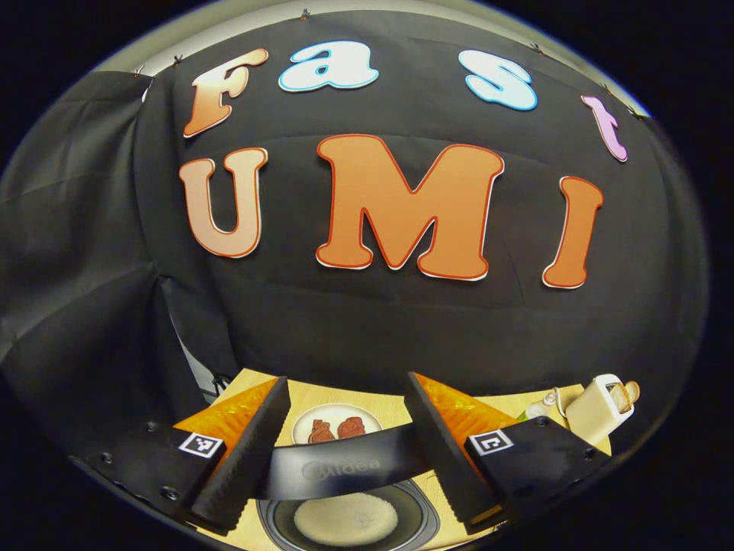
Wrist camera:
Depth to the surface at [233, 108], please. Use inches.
16.3 inches.
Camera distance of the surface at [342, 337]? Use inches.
24.0 inches.
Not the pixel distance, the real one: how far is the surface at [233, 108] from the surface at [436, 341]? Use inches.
33.9 inches.
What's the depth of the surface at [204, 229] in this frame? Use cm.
58.4 centimetres.
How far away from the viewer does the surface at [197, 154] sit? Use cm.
48.3 centimetres.
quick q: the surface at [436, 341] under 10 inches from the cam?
Nope.
